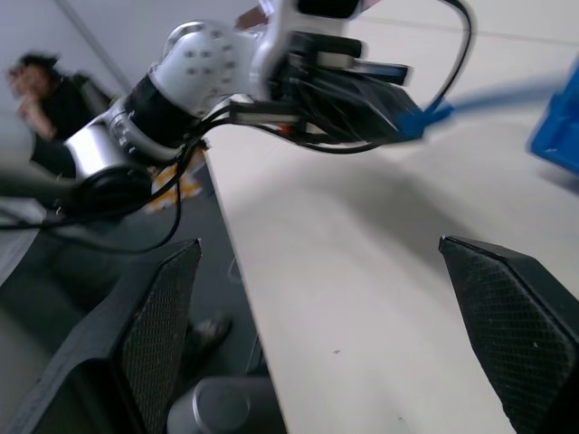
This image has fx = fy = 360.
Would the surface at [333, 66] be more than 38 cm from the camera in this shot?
Nope.

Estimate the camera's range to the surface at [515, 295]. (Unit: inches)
Depth: 2.7 in.

